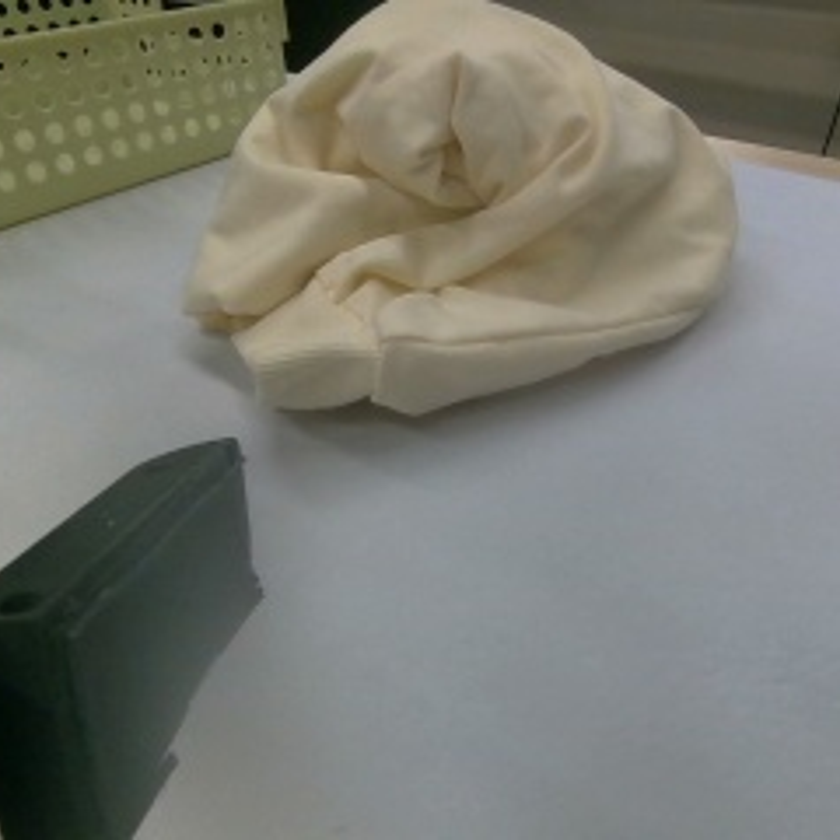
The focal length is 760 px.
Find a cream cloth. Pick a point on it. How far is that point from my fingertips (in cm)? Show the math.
Where the fingertips would meet: at (580, 463), depth ≈ 11.2 cm
Cream cloth: at (474, 232), depth ≈ 25.4 cm
Forward = object depth - fingertip depth = 25.4 - 11.2 = 14.2 cm
Right of the fingertips ≈ -2.4 cm
Down from the fingertips ≈ -6.9 cm
Total distance = √(forward² + right² + down²) = √(14.2² + (-2.4)² + (-6.9)²) = 16.0 cm
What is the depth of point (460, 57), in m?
0.245
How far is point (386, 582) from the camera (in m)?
0.193
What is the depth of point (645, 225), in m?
0.270
